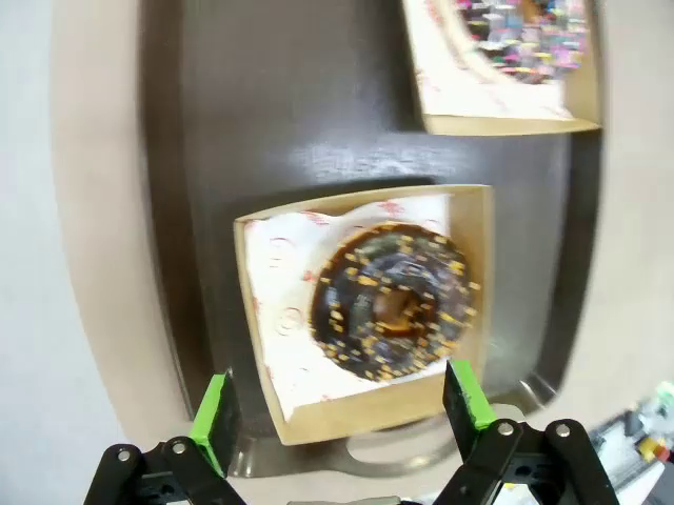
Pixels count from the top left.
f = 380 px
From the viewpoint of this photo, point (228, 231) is 0.208 m away.
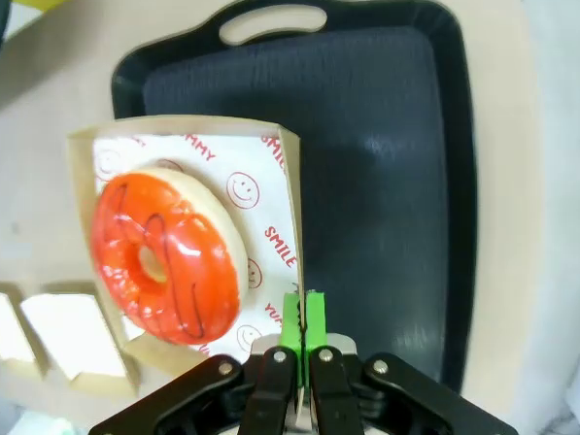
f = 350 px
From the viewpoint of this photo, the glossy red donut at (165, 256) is 0.141 m away.
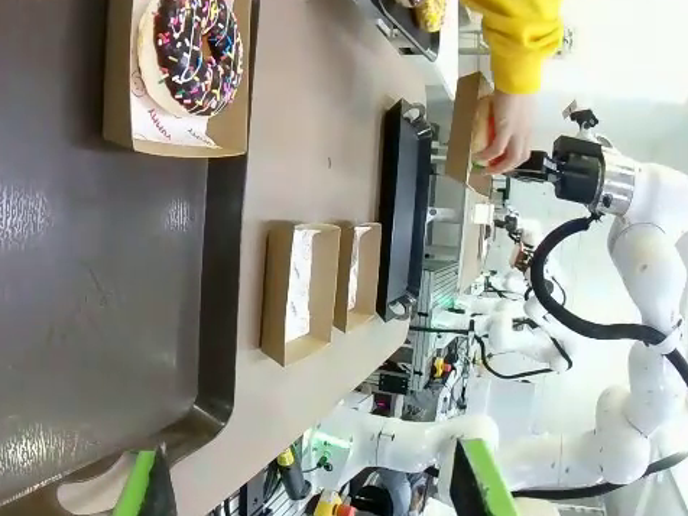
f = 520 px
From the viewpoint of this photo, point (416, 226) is 1.101 m away.
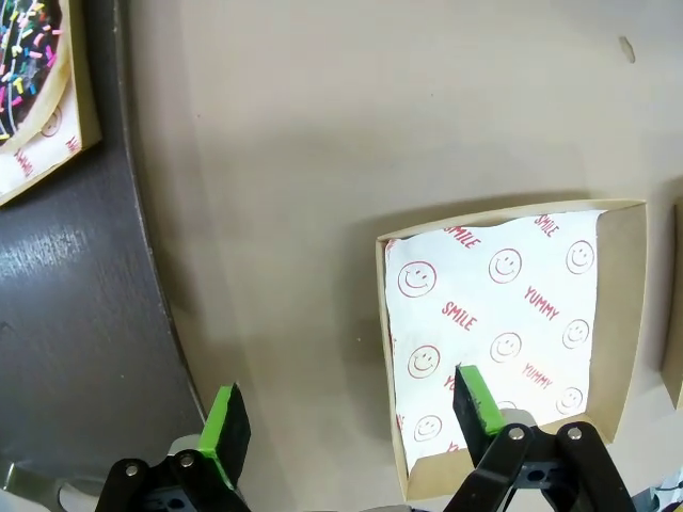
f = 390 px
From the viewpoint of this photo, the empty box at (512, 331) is 0.185 m away.
